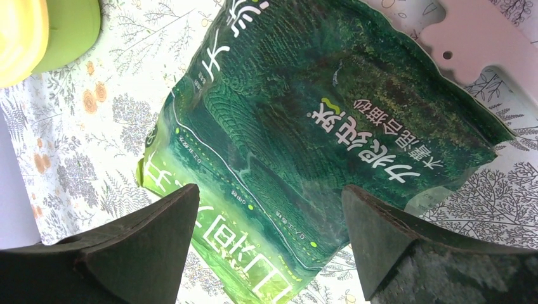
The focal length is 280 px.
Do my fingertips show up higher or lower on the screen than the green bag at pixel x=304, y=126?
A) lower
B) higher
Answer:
A
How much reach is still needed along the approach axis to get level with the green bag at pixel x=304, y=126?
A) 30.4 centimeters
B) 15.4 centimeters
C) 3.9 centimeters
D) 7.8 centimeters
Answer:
C
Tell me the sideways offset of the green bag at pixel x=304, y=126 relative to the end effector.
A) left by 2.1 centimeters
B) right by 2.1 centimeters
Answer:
B
